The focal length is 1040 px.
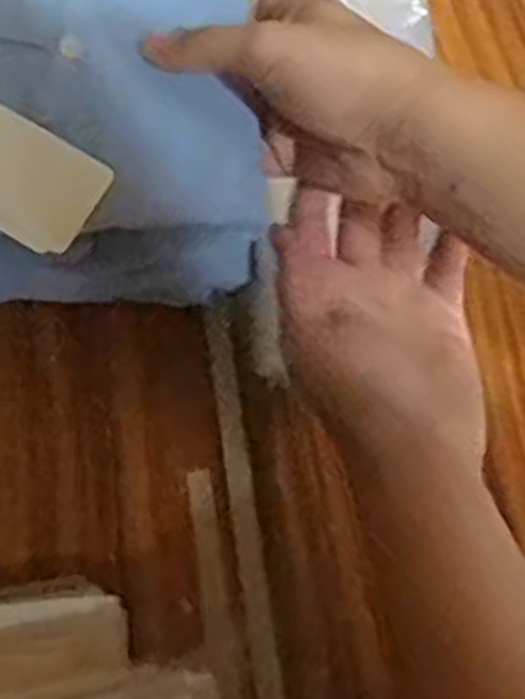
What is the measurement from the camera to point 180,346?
557 mm

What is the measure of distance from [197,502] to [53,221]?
0.178m

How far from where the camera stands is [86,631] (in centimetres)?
47.2

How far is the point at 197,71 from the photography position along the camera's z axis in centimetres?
45.9

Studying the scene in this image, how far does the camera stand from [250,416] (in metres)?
0.553

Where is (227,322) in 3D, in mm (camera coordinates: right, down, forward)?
(-19, -15, 558)

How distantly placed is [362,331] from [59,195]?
149mm

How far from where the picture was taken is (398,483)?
0.466 metres

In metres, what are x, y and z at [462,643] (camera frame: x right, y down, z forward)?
(0.080, 0.117, 0.465)

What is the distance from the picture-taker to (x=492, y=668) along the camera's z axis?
45.8 cm

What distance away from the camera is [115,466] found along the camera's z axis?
0.541m

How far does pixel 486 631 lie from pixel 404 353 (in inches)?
4.59

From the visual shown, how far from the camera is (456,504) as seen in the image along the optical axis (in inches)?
18.37

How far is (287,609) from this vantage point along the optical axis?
1.742 feet

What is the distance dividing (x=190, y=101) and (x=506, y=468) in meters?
0.256

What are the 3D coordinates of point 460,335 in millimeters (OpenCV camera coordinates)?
(91, -8, 505)

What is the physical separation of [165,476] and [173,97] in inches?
7.74

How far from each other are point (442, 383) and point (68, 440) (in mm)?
189
